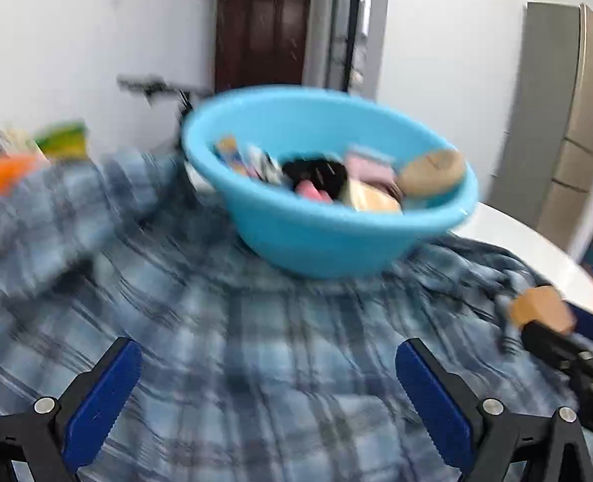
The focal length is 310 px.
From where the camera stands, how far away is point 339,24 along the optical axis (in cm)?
232.0

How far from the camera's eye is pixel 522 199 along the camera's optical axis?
1477mm

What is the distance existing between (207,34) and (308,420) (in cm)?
381.0

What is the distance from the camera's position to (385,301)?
285 millimetres

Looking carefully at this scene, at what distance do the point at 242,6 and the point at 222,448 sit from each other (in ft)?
14.280

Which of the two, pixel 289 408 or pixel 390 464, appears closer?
pixel 390 464

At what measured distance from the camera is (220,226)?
0.351 meters

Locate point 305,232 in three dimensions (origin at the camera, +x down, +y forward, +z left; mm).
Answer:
(-6, 230, -7)

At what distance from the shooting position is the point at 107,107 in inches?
41.61

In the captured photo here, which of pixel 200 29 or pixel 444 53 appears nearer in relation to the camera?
pixel 444 53

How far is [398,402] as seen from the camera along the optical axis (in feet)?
0.630

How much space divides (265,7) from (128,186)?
13.678ft

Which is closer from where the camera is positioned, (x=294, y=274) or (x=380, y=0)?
(x=294, y=274)

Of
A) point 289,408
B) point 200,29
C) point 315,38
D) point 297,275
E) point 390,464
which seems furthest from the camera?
point 315,38

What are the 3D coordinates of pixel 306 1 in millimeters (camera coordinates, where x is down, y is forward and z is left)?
(-3109, 3110, -215)

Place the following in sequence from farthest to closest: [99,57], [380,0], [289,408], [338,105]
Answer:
[380,0]
[99,57]
[338,105]
[289,408]

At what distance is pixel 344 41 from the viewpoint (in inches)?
87.73

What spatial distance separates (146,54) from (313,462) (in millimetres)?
1898

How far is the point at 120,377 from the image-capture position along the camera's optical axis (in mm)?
82

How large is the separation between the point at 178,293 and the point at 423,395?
0.207 meters

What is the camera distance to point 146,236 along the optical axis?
0.255 metres

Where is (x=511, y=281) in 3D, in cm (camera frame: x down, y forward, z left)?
(4.1, 27.2, -23.5)

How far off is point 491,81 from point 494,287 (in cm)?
177.6
